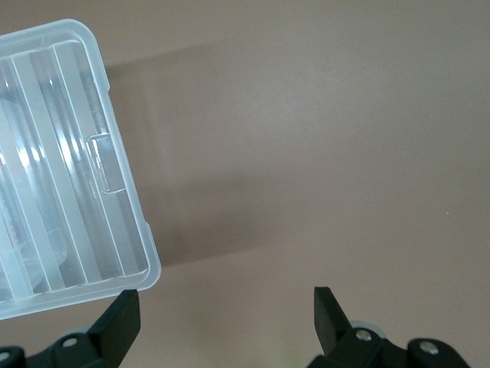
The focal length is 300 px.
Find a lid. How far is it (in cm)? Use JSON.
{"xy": [84, 191], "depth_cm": 52.7}
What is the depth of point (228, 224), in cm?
61.6
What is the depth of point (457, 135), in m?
0.577
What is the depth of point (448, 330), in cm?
64.1
